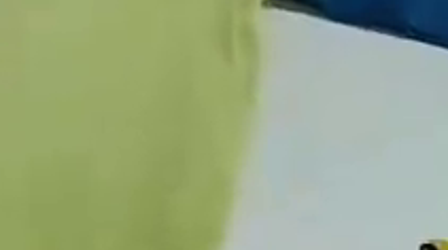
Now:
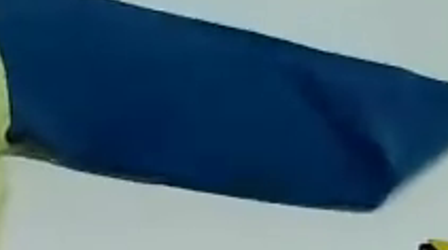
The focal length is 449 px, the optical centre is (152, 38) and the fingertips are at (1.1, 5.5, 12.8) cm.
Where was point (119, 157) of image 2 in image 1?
[377, 14]
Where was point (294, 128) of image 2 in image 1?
out of view
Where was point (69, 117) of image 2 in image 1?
out of view
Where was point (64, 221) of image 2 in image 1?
[335, 66]
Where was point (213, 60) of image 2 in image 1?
out of view
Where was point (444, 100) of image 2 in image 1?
out of view
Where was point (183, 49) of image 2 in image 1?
out of view
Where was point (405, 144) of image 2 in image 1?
out of view
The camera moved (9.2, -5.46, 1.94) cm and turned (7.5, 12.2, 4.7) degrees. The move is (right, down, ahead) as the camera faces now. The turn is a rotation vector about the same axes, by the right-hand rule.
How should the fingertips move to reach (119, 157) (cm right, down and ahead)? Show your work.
Match in image 1: (377, 14)
Lens distortion: too large to triangulate
Depth by eye ≈ 23.5 cm
Right of the camera ≈ -1.8 cm
Down from the camera ≈ 6.4 cm
From the fingertips = (right, down, depth) − fingertips = (-1.8, 6.4, 23.5) − (1.1, 5.5, 12.8) = (-2.9, 0.9, 10.7) cm
Would closing now pinch that exact spot? no
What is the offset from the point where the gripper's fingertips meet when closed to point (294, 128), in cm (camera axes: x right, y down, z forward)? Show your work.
Match in image 1: out of view, so can't triangulate
Depth by eye ≈ 23.9 cm
Right of the camera ≈ 7.9 cm
Down from the camera ≈ 5.0 cm
From the fingertips = (right, down, depth) − fingertips = (7.9, 5.0, 23.9) − (1.1, 5.5, 12.8) = (6.8, -0.5, 11.1) cm
Would closing now pinch that exact spot? no
